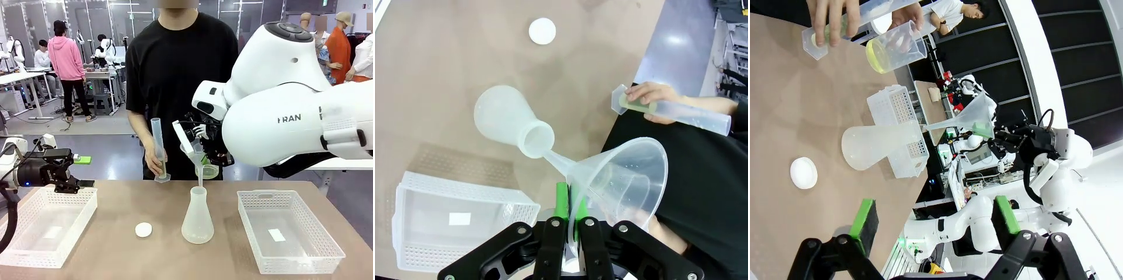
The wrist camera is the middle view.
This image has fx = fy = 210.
Prompt: In this picture, how far from the camera is the funnel near column 620, row 180?
Response: Around 17.6 cm.

Prompt: In this picture, how far from the camera is the spot at column 416, row 182?
Response: Around 29.9 cm.

Prompt: In this picture, how far from the camera is the spot at column 389, row 221?
Response: Around 31.2 cm.

Prompt: In this picture, how far from the camera is the spot at column 593, row 257?
Response: Around 7.8 cm.

Prompt: In this picture, how far from the camera is the spot at column 424, row 76?
Response: Around 28.8 cm.

Prompt: In this picture, how far from the camera is the spot at column 659, row 183?
Response: Around 16.1 cm.

